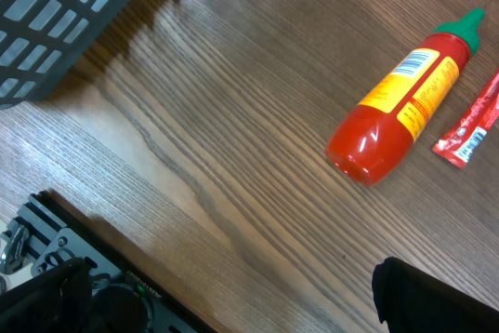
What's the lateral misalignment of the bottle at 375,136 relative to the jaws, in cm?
Right: 11.6 centimeters.
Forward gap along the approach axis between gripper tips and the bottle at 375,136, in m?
0.167 meters.
